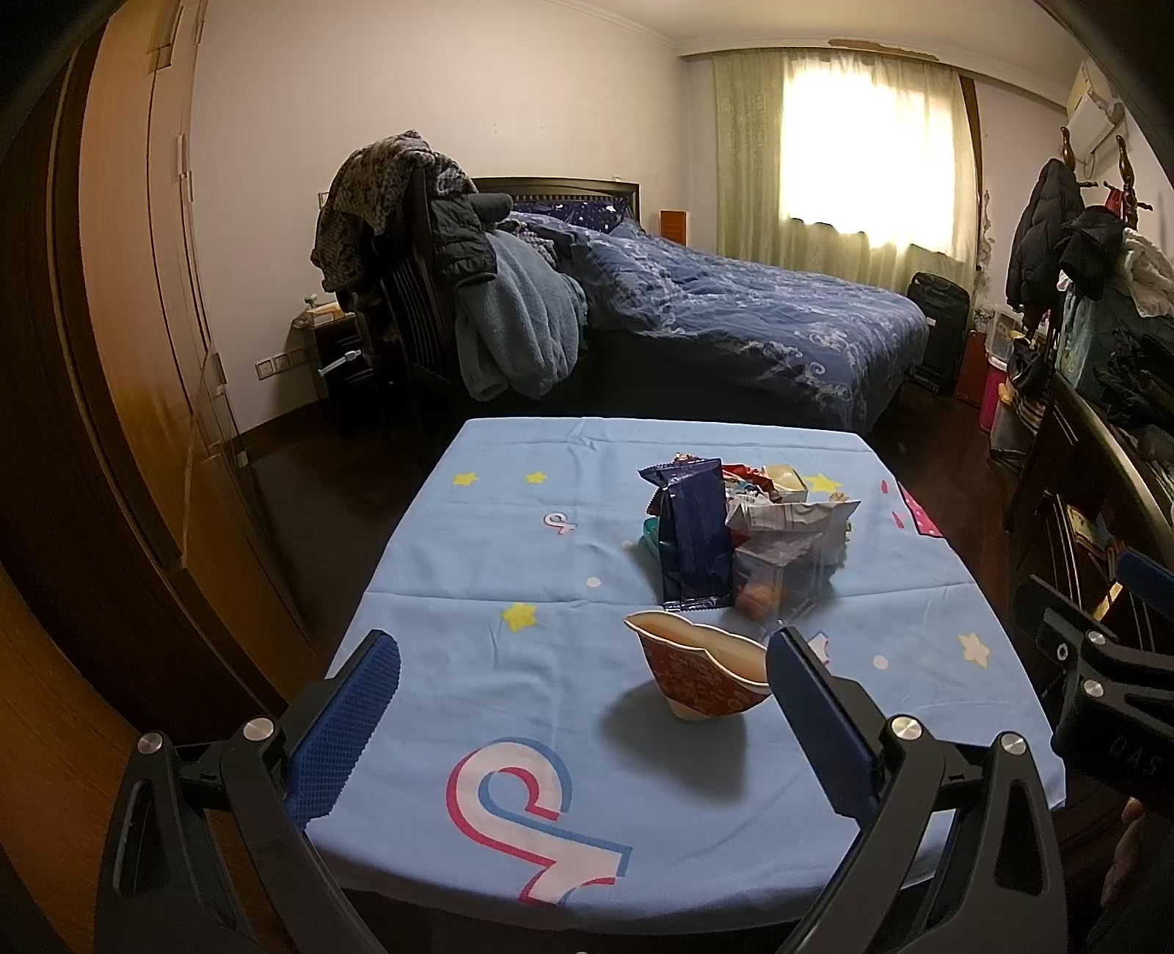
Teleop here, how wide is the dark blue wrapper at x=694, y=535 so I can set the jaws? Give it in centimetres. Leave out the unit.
5.6
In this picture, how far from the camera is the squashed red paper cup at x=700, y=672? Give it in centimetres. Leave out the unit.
22.6
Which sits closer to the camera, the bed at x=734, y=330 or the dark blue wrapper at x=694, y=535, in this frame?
dark blue wrapper
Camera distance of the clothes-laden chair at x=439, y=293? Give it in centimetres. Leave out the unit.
77.7
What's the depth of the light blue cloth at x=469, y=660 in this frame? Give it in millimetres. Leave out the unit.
292
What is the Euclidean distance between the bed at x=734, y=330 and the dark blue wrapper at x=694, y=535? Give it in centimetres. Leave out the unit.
65.7
